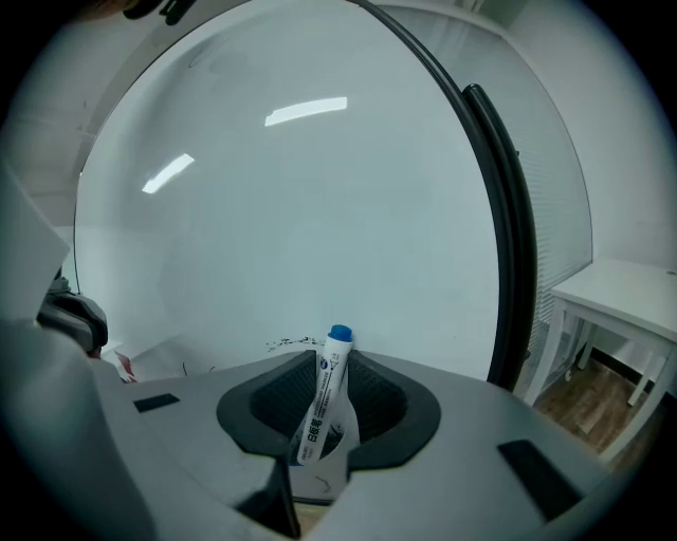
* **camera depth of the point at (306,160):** 8.9 cm
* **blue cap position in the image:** (340,333)
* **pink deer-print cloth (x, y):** Not in the image
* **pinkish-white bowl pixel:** Not visible
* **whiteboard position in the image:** (317,212)
